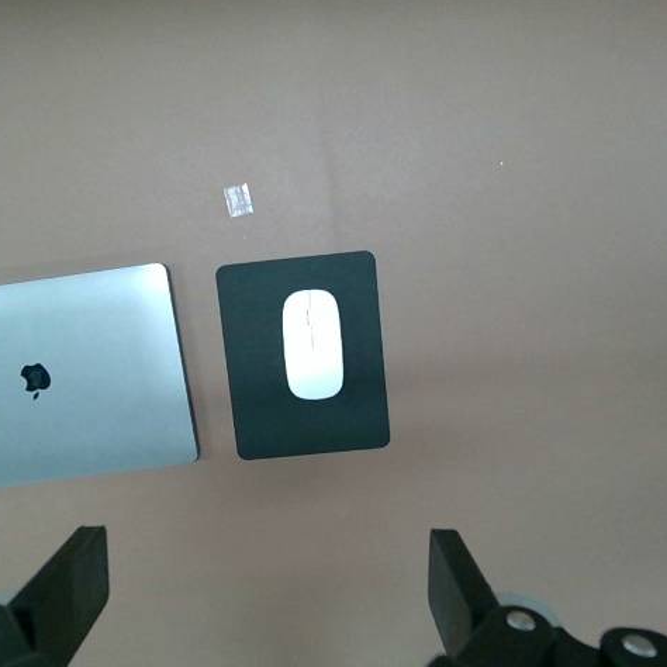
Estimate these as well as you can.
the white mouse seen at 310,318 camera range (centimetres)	56.2
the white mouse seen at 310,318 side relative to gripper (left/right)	right
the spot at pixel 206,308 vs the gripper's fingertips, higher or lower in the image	higher
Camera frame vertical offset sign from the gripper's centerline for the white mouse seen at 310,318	up
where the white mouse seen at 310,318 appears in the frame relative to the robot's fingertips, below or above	above
